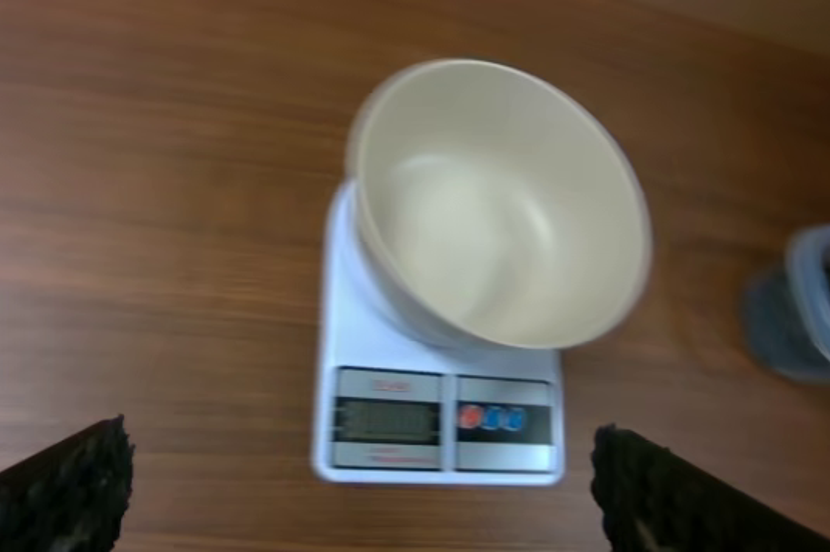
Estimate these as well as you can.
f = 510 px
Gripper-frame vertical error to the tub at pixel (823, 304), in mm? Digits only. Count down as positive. 94
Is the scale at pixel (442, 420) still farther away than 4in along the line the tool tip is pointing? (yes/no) yes
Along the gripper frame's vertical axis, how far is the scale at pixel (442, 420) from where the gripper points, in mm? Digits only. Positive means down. 134
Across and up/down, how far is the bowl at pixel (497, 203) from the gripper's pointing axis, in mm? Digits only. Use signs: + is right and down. 81, 32
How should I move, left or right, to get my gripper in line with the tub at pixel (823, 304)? right
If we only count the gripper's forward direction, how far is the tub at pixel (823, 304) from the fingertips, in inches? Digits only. 9
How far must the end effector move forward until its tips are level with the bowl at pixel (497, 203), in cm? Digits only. 25
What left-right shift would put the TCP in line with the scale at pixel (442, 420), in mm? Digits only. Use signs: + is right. 41
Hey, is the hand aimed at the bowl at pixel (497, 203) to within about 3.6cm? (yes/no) no
